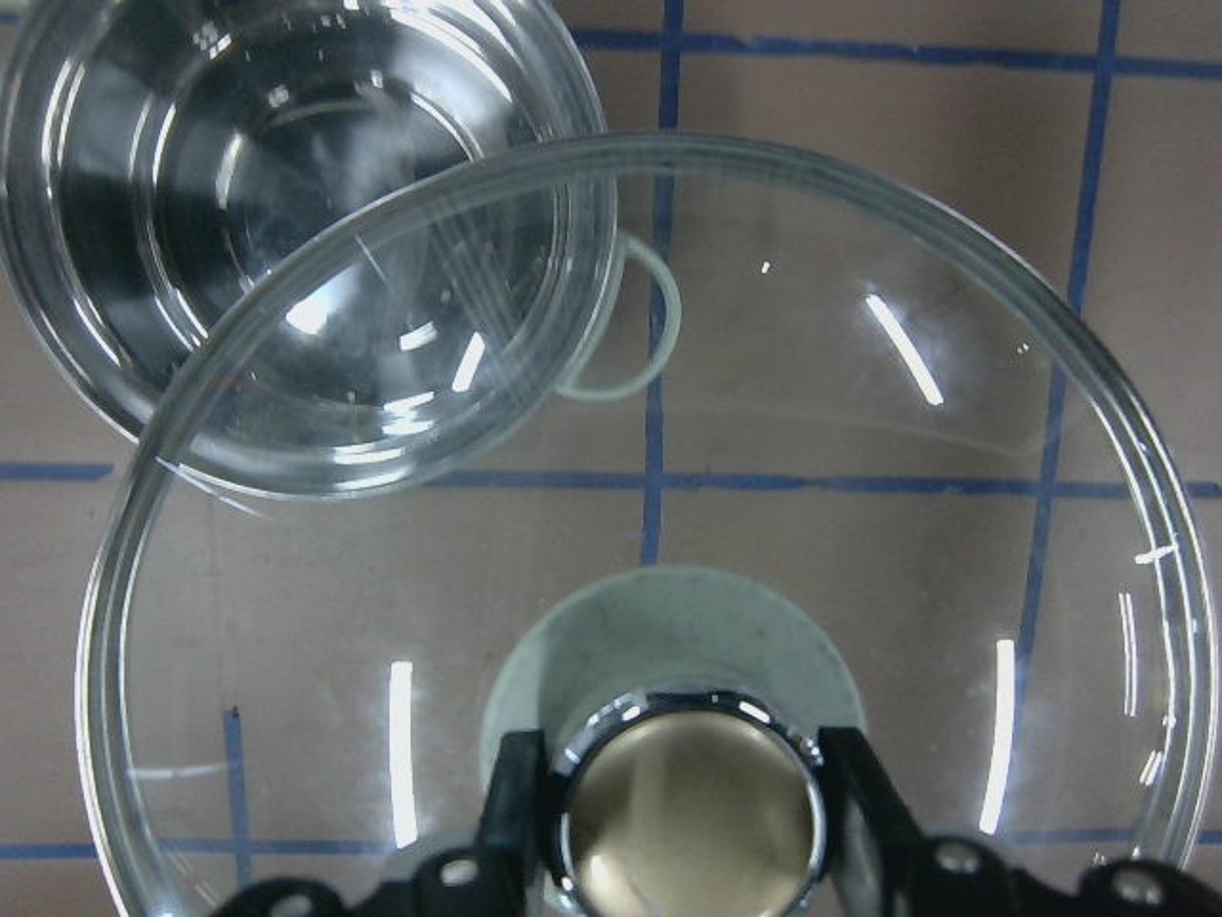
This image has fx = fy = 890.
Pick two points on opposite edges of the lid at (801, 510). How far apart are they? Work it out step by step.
Physical size: about 22.8 cm
Edge pixels: (110, 534), (1182, 497)
Size in the image = sqrt((1182 - 110)^2 + (534 - 497)^2) = 1073 px
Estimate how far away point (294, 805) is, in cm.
53.5
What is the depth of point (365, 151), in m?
0.423
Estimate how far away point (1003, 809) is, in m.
0.564
